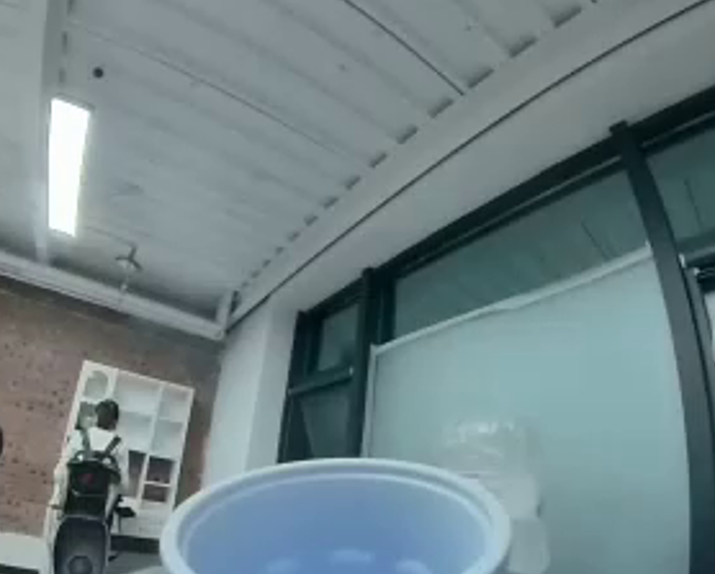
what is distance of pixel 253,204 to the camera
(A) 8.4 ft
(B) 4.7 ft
(A) 8.4 ft
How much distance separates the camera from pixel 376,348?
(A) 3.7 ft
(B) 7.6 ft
(B) 7.6 ft
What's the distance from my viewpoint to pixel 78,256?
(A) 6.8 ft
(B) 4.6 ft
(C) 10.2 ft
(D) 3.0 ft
(C) 10.2 ft
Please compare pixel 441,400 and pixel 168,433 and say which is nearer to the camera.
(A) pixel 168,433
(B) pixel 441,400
(B) pixel 441,400
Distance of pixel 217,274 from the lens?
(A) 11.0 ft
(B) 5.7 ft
(A) 11.0 ft
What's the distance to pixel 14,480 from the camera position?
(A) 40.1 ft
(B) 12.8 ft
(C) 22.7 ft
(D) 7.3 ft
(D) 7.3 ft
